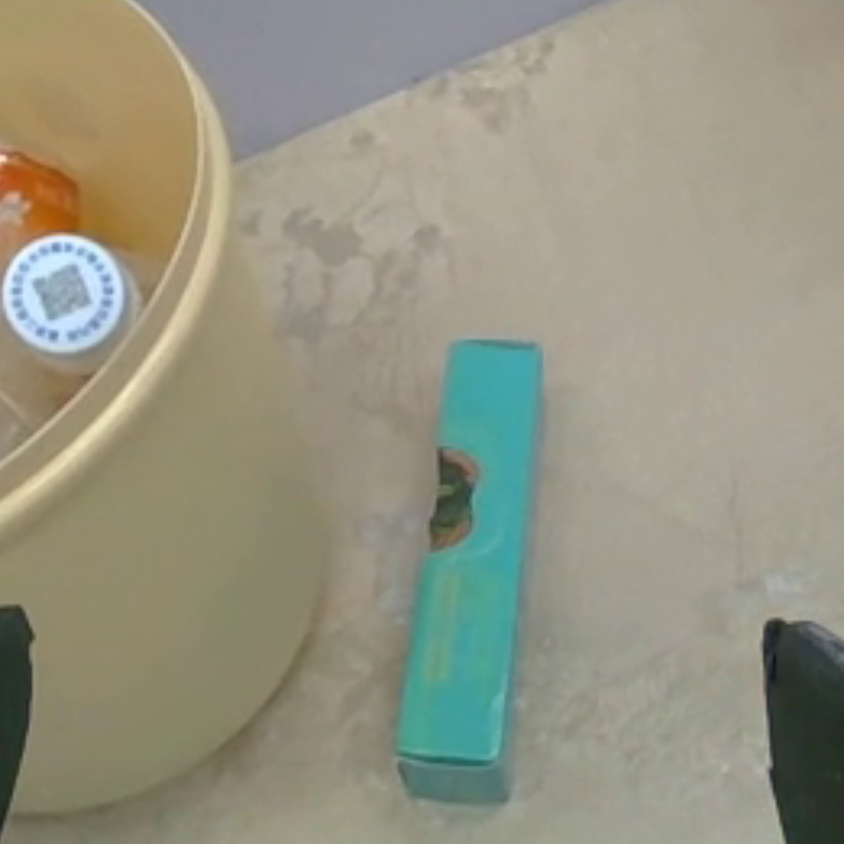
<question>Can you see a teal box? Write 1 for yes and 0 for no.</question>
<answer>1</answer>
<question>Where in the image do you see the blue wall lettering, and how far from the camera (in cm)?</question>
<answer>not in this picture</answer>
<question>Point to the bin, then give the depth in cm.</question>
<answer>(150, 489), 35 centimeters</answer>
